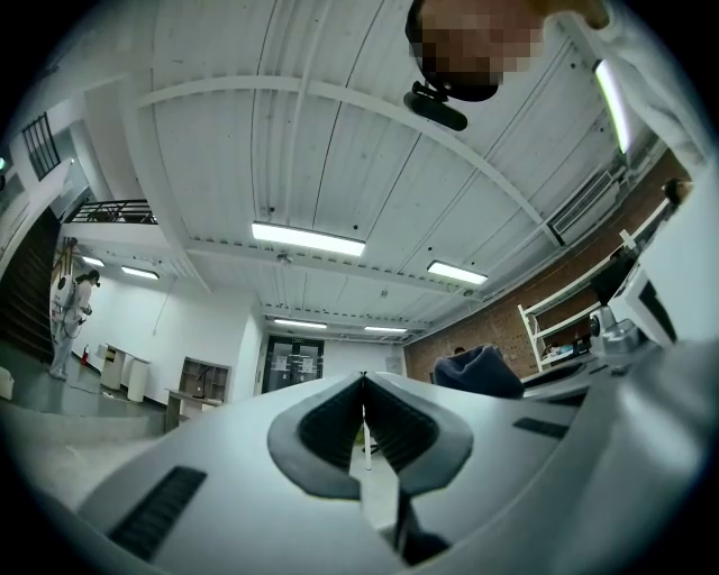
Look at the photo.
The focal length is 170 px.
I need the actual distance from the strip lights near (306, 238) to pixel (281, 148), not the on-screen one. No need to be exact.
About 90 centimetres
I need the actual distance from pixel (439, 348) to pixel (512, 295), not the on-screen one. No need to be exact.
About 248 centimetres
I need the actual distance from pixel (307, 316) to pixel (397, 261), not the on-screen one. No need to be exact.
About 266 centimetres
